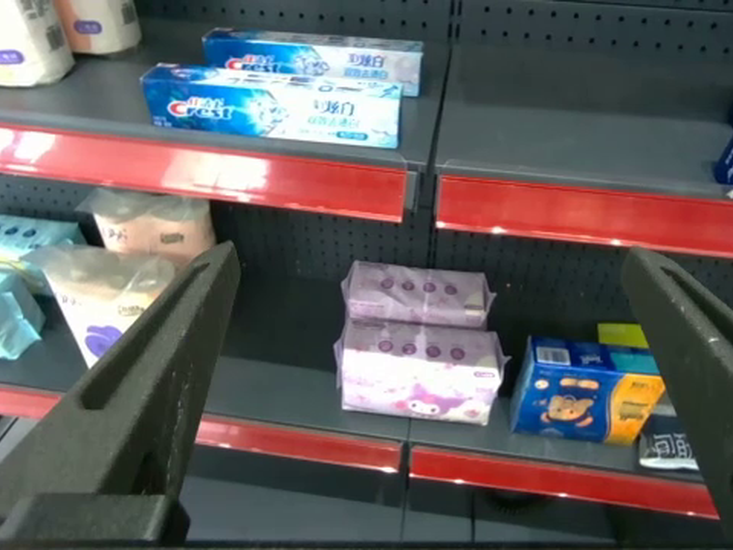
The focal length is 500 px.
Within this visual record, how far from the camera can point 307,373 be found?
71.1 centimetres

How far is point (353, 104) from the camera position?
1.233 ft

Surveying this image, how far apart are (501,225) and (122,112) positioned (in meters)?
0.320

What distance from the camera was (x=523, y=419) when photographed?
2.041 feet

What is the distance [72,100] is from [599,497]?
2.388 ft

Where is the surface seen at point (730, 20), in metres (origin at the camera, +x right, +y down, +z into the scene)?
(0.389, -0.272, 0.510)

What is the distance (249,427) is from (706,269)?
2.272 ft

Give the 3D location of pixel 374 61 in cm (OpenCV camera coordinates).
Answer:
(0.7, -19.2, 45.2)

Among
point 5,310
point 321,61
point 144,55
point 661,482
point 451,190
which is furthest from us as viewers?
point 5,310

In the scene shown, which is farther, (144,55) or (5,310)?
(5,310)

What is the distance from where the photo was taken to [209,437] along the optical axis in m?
0.668

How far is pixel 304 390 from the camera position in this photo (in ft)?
2.262

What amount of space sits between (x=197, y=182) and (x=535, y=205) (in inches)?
10.25

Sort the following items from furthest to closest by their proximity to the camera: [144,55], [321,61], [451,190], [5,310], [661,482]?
1. [5,310]
2. [661,482]
3. [144,55]
4. [321,61]
5. [451,190]

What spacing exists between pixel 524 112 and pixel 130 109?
34.1 cm

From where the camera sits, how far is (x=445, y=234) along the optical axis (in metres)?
0.755

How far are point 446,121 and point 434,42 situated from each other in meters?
0.207

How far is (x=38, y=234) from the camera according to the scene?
784 mm

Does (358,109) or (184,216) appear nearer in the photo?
(358,109)

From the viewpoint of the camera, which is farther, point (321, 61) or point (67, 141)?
point (321, 61)

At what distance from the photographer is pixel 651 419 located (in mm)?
630

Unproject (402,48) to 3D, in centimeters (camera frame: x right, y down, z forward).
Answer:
(3.2, -20.5, 45.2)

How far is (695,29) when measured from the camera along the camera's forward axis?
1.710 ft
